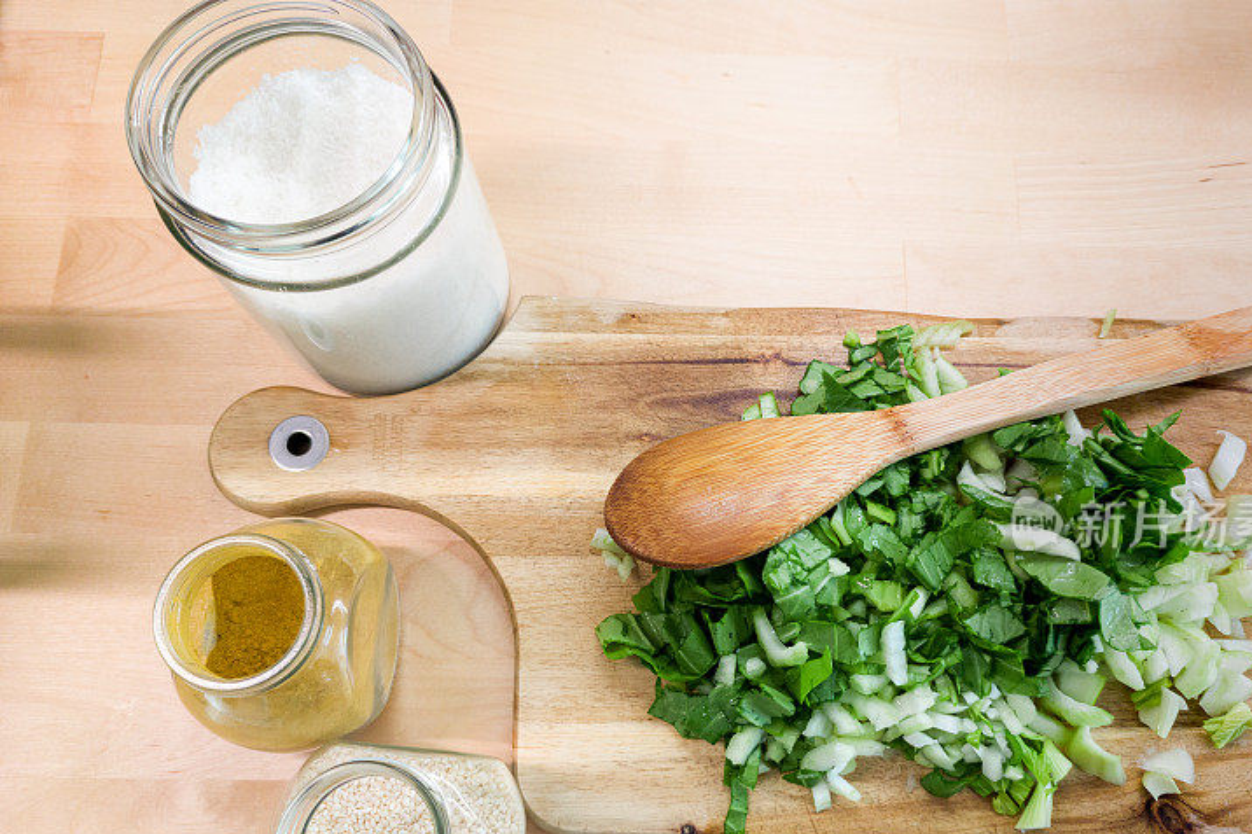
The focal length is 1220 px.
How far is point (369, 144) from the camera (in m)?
0.41
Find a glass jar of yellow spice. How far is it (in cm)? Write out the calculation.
Position in the image: (280, 633)
Opposite edges: (156, 642), (397, 623)
Apparent span = √((397 − 156)² + (642 − 623)²) = 242 px
Physical span ≈ 8.4 cm
Depth = focal length × physical span ÷ apparent span = 1220 × 8.4 ÷ 242 = 42.3 cm
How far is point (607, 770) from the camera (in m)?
0.46
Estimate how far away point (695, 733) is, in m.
0.45
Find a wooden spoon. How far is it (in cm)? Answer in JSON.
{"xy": [845, 453], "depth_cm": 45.3}
